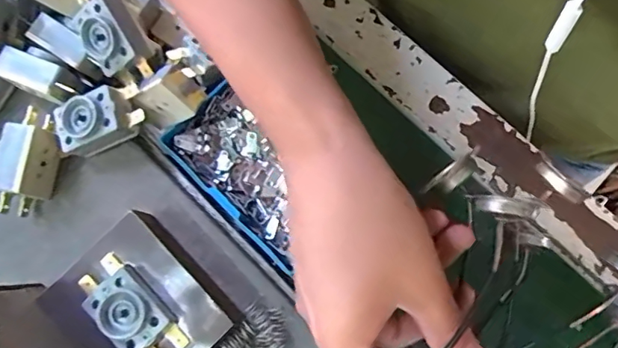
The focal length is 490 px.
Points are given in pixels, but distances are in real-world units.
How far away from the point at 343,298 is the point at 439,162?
138mm

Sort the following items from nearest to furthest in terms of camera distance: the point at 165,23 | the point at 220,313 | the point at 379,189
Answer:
the point at 379,189 < the point at 220,313 < the point at 165,23

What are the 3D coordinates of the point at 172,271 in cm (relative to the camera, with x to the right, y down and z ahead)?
(-6.9, 4.9, 25.4)

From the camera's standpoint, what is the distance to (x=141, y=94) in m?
0.283

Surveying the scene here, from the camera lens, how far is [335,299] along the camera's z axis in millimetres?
200

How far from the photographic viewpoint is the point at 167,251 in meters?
0.257

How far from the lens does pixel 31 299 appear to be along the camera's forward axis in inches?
10.05

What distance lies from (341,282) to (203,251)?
108mm

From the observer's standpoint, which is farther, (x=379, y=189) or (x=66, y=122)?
(x=66, y=122)

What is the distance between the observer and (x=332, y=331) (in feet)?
0.666

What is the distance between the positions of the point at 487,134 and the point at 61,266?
0.264 m

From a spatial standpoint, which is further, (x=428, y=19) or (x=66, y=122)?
(x=428, y=19)

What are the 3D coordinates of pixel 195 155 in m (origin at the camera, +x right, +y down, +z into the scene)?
(-0.069, -0.011, 0.306)

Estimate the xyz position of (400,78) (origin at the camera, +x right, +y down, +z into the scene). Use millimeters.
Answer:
(59, -62, 317)

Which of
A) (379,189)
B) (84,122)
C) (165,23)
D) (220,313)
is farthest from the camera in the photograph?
(165,23)

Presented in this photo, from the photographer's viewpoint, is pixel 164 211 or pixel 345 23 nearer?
pixel 164 211

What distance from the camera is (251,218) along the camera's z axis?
0.298 m

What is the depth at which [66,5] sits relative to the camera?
0.292m

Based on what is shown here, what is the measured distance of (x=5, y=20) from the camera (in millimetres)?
293

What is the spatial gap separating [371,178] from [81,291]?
16.2 cm

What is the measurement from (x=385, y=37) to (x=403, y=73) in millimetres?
27

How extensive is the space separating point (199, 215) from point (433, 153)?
0.146 m

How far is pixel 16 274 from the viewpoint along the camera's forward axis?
0.284 metres
